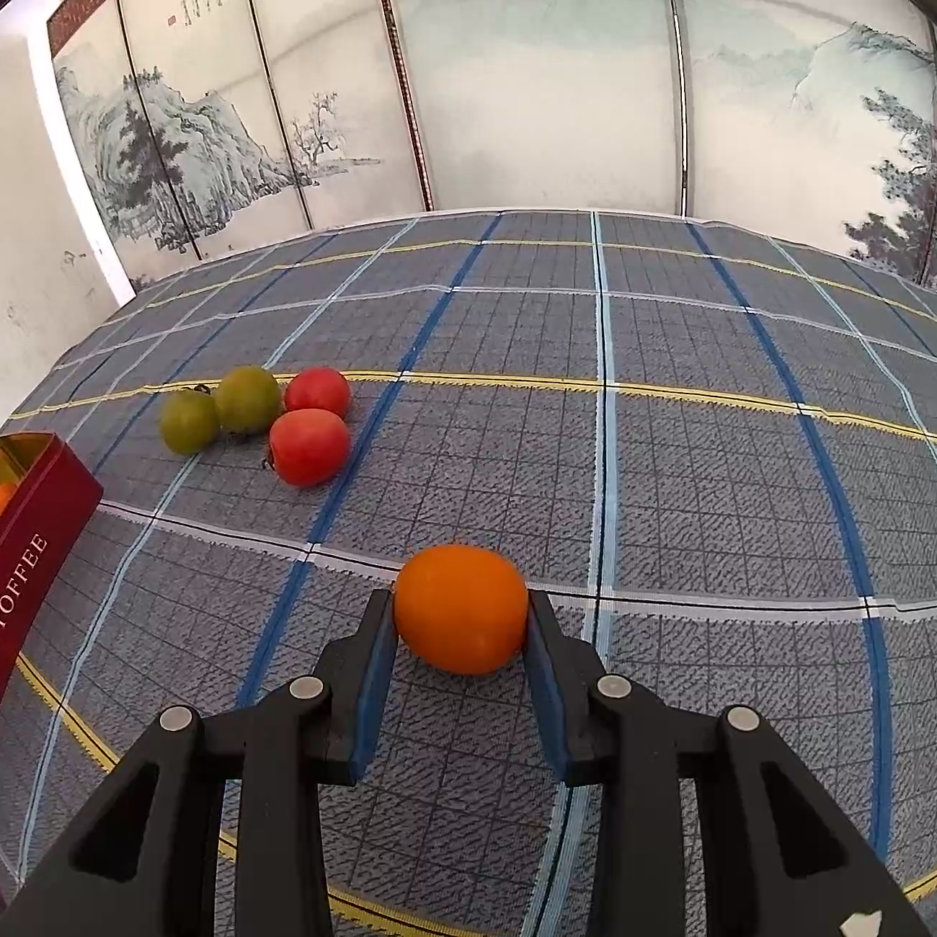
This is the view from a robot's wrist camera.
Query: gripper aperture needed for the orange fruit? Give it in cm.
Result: I'd estimate 3.4 centimeters.
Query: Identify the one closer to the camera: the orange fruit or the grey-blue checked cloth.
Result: That's the orange fruit.
